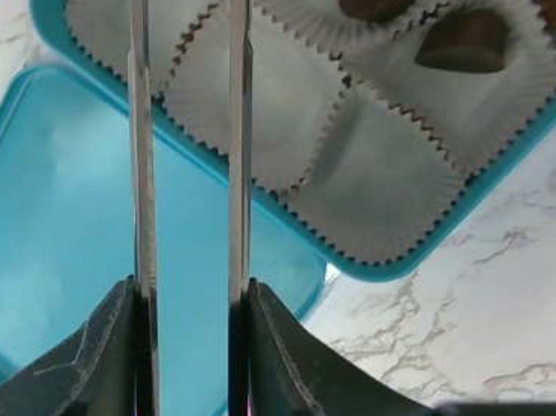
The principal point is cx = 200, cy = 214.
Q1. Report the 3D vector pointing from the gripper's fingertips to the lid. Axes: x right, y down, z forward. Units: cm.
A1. (-9.2, -0.3, 18.2)

